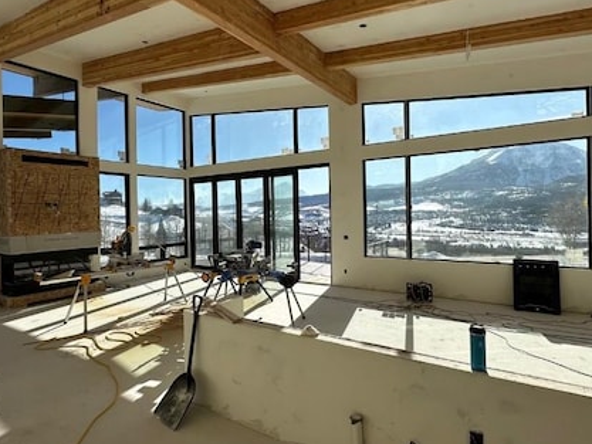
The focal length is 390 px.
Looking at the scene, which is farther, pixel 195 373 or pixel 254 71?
pixel 254 71

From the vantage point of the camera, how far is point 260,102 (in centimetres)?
822

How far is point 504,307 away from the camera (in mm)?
5918

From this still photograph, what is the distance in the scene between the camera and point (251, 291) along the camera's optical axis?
19.8ft

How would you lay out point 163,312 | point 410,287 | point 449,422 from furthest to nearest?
point 410,287 > point 163,312 > point 449,422

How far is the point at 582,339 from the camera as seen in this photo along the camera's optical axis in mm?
4495

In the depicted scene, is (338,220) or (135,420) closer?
(135,420)

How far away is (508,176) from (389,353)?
16.6 feet

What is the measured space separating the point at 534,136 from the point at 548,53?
3.69 ft

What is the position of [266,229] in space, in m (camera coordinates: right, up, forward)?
(-0.67, -0.14, 8.31)

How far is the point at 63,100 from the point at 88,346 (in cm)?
473

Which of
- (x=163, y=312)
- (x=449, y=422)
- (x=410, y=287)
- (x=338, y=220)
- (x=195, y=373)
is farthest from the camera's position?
(x=338, y=220)

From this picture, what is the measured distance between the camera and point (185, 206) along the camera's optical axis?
9.24 m

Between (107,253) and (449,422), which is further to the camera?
(107,253)

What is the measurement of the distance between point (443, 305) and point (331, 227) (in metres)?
2.46

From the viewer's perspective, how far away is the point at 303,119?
7.87 meters

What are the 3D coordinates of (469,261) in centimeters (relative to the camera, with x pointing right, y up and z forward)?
(258, -59, 634)

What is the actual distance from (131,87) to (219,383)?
6.97 metres

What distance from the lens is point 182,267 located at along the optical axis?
29.3ft

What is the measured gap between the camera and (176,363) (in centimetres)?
354

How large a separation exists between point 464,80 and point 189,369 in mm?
5803

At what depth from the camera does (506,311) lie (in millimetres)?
5658

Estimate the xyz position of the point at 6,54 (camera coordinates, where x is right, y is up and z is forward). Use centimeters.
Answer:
(-412, 238, 511)
